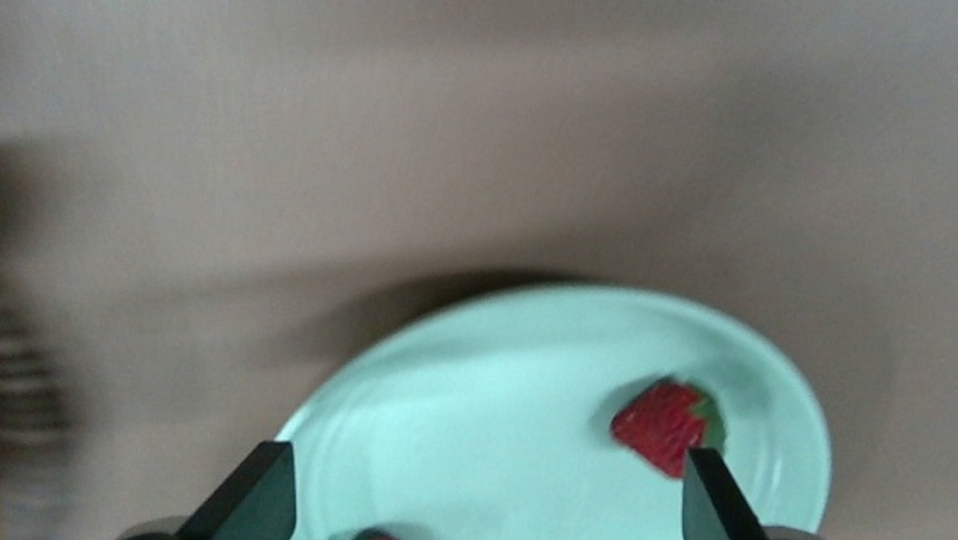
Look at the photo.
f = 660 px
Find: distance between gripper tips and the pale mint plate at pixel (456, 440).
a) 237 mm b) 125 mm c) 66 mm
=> c
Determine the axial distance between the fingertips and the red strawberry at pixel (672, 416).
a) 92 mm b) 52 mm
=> b
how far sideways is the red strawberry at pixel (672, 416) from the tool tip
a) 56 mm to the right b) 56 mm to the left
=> a
